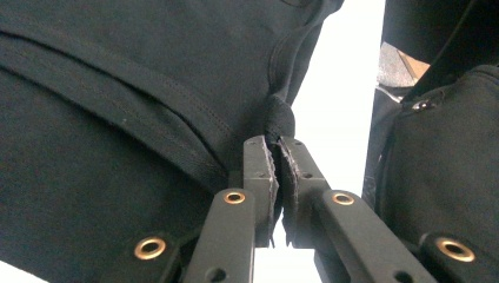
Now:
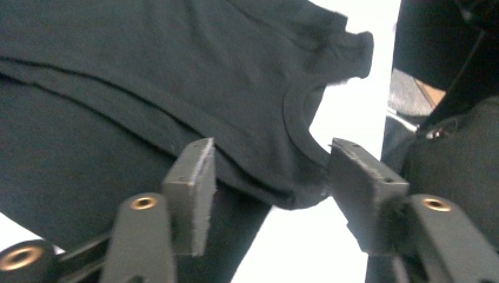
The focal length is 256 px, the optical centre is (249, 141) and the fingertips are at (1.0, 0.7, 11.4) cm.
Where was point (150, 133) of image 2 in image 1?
[101, 107]
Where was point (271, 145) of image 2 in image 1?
[251, 116]
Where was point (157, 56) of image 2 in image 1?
[113, 12]
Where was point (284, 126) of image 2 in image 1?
[269, 89]
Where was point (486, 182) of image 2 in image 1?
[471, 154]
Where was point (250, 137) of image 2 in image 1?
[226, 107]
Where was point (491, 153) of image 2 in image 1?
[477, 125]
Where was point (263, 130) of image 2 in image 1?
[242, 96]
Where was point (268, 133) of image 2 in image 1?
[249, 100]
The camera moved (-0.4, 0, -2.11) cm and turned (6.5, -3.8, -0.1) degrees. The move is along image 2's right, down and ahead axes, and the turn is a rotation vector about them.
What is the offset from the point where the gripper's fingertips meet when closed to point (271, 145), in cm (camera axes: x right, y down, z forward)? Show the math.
Match in image 1: (251, 116)
Lens distortion: small
Corrected for the turn = (251, 116) rotated by (-6.5, 3.8, 0.1) degrees = (268, 145)
Shift in x = 268 - 271 = -3 px, too small to triangulate
Estimated depth ≈ 17.7 cm
Right of the camera = (x - centre x) × depth / focal length = (271 - 249) × 17.7 / 256 = 1.5 cm
Down from the camera = (y - centre y) × depth / focal length = (145 - 141) × 17.7 / 256 = 0.3 cm
From the fingertips = (right, down, depth) - fingertips = (1.5, 0.3, 17.7) - (1.0, 0.7, 11.4) = (0.5, -0.4, 6.3) cm
Between the fingers? no
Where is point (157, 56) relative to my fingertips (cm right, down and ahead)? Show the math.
Match in image 1: (113, 12)
Lens distortion: small
Corrected for the turn = (113, 12) rotated by (-6.5, 3.8, 0.1) degrees = (140, 50)
Shift in x = 140 - 157 = -17 px
Pixels from centre = 140 - 249 = -109 px
Depth = (focal length × move right - pixels from centre × move ahead) / shift = (256 × (-0.4) - (-109) × (-2.11)) / (-17) = (-102.4 - 229.99) / (-17) = -332.39 / (-17) = 19.6 cm
Right of the camera ≈ -7.1 cm
Down from the camera ≈ -6.6 cm
From the fingertips = (right, down, depth) - fingertips = (-7.1, -6.6, 19.6) - (1.0, 0.7, 11.4) = (-8.1, -7.3, 8.2) cm
Between the fingers? no
